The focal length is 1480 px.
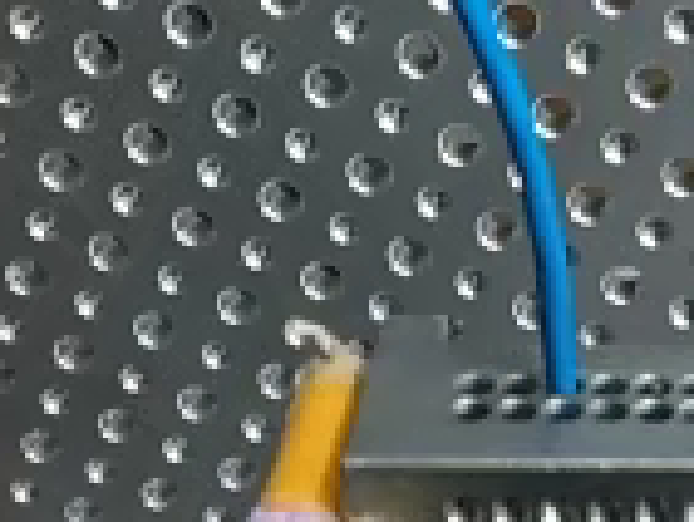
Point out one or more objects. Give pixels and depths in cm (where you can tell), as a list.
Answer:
- grey connector [602, 475]: 11.3 cm
- blue cable [484, 41]

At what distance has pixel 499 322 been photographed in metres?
0.309

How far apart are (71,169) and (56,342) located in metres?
0.042

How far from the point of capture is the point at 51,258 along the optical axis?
0.326m

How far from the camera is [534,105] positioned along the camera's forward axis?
28.3 cm

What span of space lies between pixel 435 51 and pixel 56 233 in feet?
0.301

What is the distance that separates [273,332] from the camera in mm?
323

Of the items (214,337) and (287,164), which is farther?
(214,337)

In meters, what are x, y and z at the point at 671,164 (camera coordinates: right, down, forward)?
(0.064, -0.019, 0.287)

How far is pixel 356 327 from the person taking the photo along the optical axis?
31.8cm

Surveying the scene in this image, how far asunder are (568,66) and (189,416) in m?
0.121

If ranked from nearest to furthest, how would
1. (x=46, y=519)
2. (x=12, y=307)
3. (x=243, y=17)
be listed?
(x=243, y=17), (x=12, y=307), (x=46, y=519)

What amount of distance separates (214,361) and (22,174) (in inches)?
2.21

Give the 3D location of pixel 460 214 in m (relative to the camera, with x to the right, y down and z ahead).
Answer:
(0.023, -0.009, 0.299)

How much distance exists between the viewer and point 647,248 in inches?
11.52

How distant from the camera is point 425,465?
11.7 cm

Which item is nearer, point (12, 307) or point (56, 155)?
point (56, 155)

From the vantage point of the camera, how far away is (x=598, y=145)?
284 millimetres
